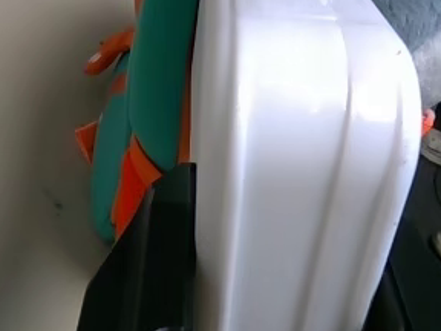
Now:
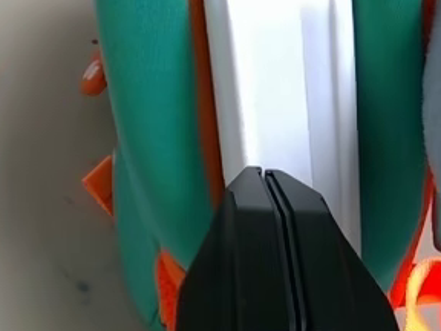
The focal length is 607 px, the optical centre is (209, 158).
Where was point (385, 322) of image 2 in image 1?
on the gripper
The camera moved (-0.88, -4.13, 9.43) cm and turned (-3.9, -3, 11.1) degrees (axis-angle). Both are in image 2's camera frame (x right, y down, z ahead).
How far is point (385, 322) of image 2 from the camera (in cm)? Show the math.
Match in image 1: it moves with the camera, so can't triangulate
Depth ≈ 9.1 cm
